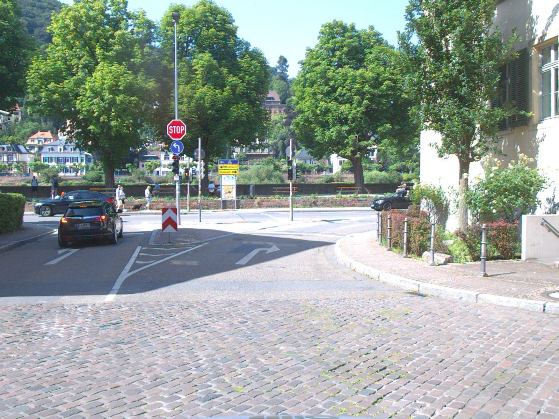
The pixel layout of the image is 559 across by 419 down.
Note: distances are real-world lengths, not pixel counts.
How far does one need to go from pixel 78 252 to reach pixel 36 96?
28.8 metres

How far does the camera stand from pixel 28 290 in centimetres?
994

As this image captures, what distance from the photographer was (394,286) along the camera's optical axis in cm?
1023

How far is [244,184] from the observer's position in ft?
171

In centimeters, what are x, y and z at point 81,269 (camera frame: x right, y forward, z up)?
(-441, 1244, -128)

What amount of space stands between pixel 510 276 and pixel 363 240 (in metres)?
8.34

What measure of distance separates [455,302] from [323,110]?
41134mm

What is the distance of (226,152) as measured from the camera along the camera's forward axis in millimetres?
42130

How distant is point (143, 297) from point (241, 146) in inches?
1656

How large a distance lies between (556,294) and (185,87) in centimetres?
3850

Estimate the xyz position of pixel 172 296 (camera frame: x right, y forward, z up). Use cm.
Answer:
(-173, 907, -134)

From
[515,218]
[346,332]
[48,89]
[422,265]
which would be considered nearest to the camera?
[346,332]

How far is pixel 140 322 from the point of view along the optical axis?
23.3 feet

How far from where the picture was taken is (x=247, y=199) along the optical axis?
42896mm

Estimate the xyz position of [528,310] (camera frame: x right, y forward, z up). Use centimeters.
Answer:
(350, 805, -135)

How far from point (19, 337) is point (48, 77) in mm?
38830

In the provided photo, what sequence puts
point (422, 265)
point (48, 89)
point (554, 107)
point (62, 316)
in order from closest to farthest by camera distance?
point (62, 316), point (422, 265), point (554, 107), point (48, 89)

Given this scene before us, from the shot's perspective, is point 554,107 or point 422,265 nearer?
point 422,265

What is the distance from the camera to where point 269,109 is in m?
47.0

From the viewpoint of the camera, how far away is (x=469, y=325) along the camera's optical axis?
23.2ft

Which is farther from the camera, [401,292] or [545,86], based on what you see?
[545,86]

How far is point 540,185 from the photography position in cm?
1408

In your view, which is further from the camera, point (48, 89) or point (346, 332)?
point (48, 89)
